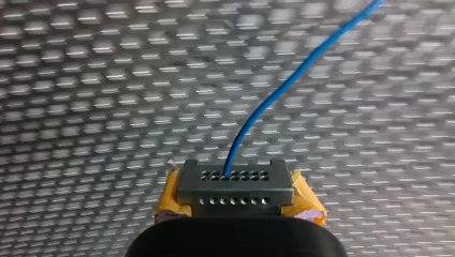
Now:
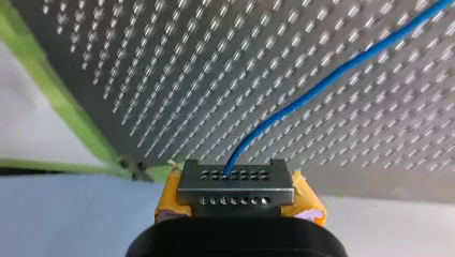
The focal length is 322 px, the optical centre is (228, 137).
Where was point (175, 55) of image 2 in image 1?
out of view
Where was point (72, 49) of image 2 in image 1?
out of view
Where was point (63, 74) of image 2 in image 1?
out of view
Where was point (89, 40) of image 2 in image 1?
out of view
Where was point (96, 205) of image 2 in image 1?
out of view
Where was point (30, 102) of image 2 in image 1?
out of view
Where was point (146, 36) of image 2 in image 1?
out of view
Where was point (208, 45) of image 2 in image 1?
out of view
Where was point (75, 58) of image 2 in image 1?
out of view
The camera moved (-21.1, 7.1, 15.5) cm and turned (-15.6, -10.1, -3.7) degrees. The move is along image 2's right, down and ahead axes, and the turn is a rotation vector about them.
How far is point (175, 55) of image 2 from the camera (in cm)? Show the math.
Same point in image 1: out of view, so can't triangulate
Depth ≈ 28.4 cm
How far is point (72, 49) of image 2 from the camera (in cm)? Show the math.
Same point in image 1: out of view, so can't triangulate
Depth ≈ 31.1 cm
